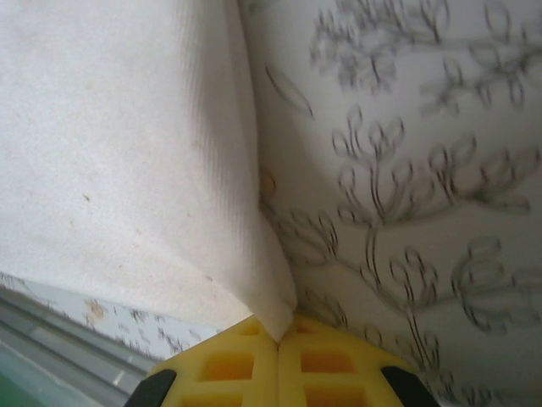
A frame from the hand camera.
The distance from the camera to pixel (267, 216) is 8.5 centimeters.
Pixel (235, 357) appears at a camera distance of 7.2 centimeters.
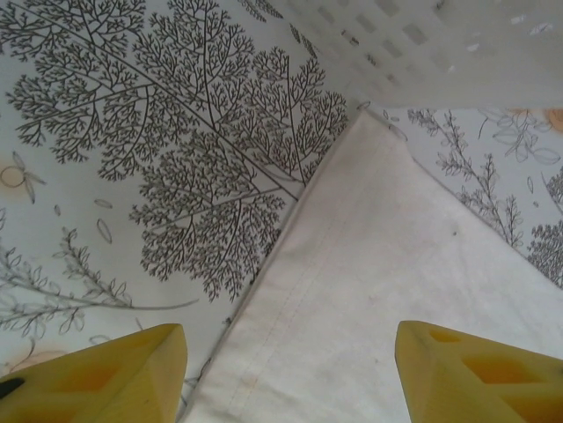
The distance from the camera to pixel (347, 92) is 15.1 centimeters.
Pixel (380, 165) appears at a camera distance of 15.5 centimeters.
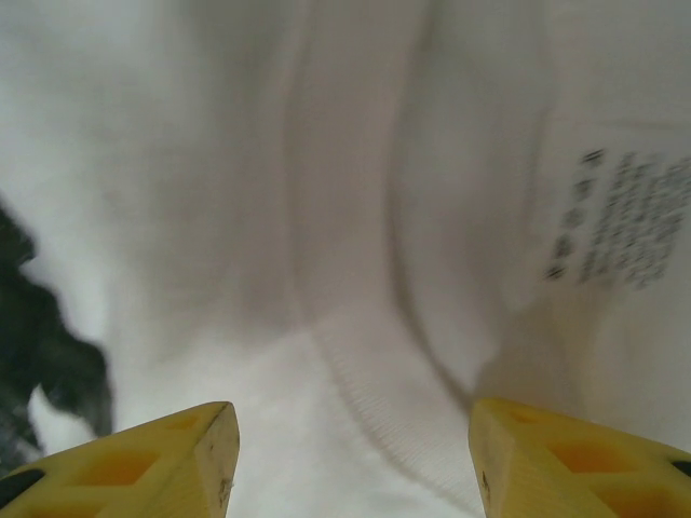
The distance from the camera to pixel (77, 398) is 14.1 centimeters.
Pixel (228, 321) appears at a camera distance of 11.3 centimeters.
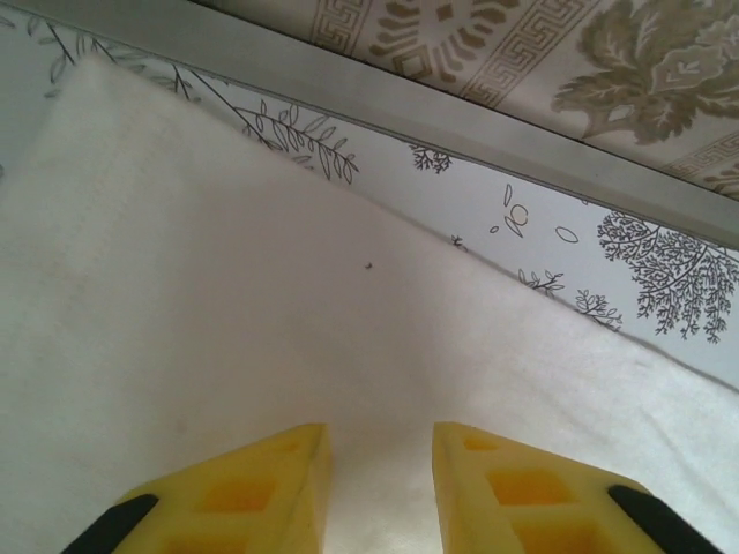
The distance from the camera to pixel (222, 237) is 10.2 centimeters.
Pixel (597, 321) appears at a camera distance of 12.9 centimeters.
